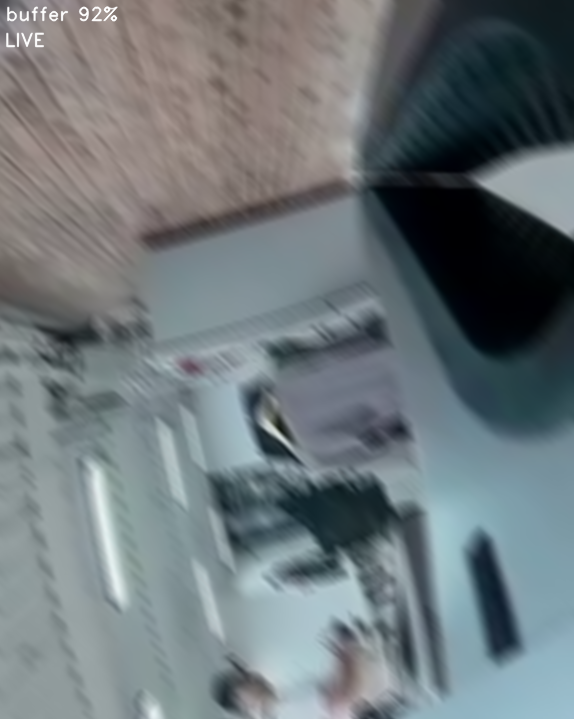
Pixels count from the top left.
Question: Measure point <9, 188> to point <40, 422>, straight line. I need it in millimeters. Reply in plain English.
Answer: The straight-line distance between point <9, 188> and point <40, 422> is 2497mm.

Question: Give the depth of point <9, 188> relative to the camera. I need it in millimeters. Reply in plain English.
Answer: The distance from the camera to point <9, 188> comes out to 1050mm.

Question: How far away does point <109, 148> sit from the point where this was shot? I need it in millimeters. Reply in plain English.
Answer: Point <109, 148> appears at a camera distance of 1048mm.

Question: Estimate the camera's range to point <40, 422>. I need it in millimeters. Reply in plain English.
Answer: Seen from the camera, point <40, 422> lies at a depth of 3030mm.

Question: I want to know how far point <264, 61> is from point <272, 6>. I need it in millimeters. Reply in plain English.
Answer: Going straight from point <264, 61> to point <272, 6> covers 199mm.

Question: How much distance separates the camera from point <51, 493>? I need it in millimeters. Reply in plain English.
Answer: The distance between the lens and point <51, 493> is 3017mm.

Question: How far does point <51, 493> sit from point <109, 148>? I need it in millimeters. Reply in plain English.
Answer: The vector from point <109, 148> to point <51, 493> has a length of 2947mm.

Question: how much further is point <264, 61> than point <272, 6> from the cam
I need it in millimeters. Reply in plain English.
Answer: Along the viewing axis, point <264, 61> lies beyond point <272, 6> by 195mm.

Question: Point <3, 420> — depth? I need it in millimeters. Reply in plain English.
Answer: From the lens, point <3, 420> is about 2747mm away.

